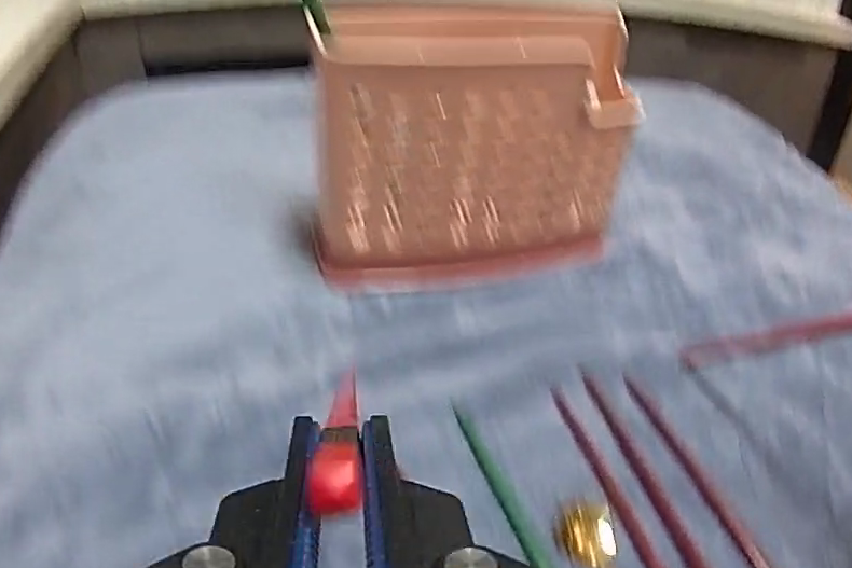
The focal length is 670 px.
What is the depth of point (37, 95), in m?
0.656
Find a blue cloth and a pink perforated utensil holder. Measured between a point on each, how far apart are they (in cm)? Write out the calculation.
Blue cloth: pixel (151, 323), depth ~ 35.5 cm
Pink perforated utensil holder: pixel (475, 134), depth ~ 32.9 cm
Offset across the image ~ 19.9 cm
Depth offset = 35.5 - 32.9 = 2.6 cm
Total distance = sqrt(offset across the image**2 + depth offset**2) = sqrt(19.9**2 + 2.6**2) = 20.1 cm
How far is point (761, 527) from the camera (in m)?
0.243
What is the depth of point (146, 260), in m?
0.402
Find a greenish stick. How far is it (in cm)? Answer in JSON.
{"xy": [504, 494], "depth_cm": 26.8}
